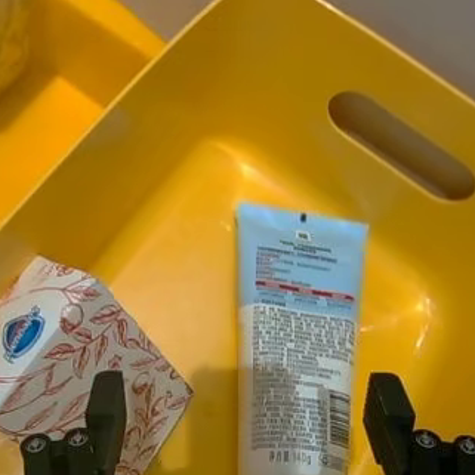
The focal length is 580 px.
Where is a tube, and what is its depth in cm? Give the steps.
Position in the image: (299, 259)
Opposite edges: (238, 356), (351, 365)
Size in pixels = √((351 - 238)² + (365 - 356)²) = 113 px
Physical size ≈ 6.0 cm
Distance = focal length · physical size / size in pixels = 580 · 6.0 / 113 = 30.8 cm
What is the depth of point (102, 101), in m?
0.327
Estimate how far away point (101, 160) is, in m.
0.228
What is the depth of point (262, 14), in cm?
24.8
